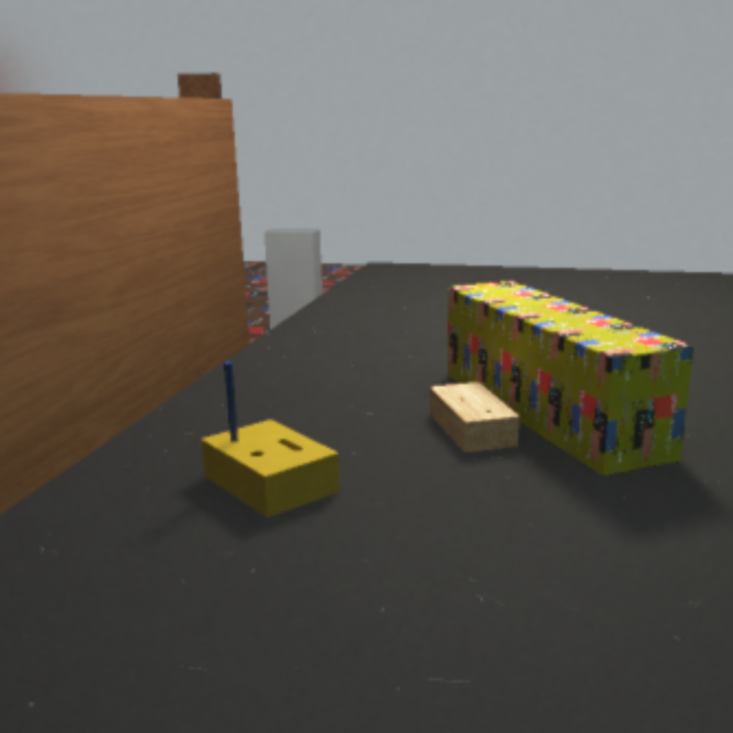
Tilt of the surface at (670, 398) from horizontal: 90 degrees
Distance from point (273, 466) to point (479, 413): 17.7 centimetres
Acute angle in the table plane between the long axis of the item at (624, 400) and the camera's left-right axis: 70 degrees
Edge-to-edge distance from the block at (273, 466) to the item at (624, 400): 17.8 centimetres
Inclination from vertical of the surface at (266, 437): 90 degrees
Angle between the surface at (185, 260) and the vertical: 0 degrees
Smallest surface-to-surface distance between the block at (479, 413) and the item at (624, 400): 1.7 centimetres
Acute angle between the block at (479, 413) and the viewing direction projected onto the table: 13 degrees
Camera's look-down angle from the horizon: 17 degrees
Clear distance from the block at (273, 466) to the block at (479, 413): 11.1 centimetres
